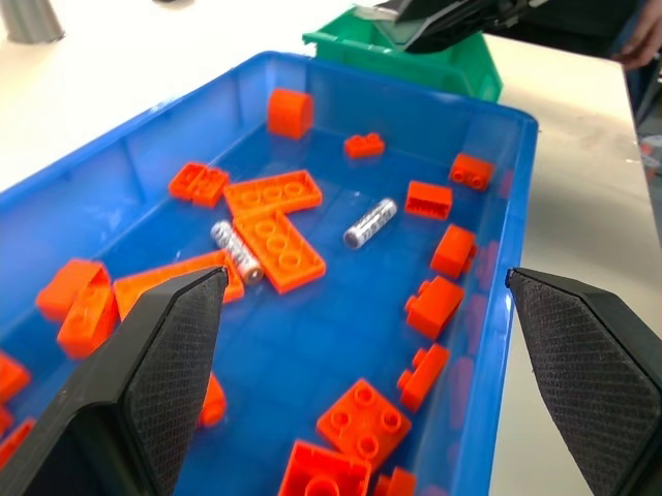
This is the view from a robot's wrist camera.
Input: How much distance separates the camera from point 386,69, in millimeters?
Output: Maybe 319 millimeters.
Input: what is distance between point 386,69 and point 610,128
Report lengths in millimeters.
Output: Estimated: 294 millimeters.
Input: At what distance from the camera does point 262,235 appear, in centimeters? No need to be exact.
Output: I'd say 24 centimeters.
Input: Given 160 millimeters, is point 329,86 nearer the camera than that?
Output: No
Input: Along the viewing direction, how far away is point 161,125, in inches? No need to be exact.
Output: Looks like 10 inches.
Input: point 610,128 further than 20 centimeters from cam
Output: Yes
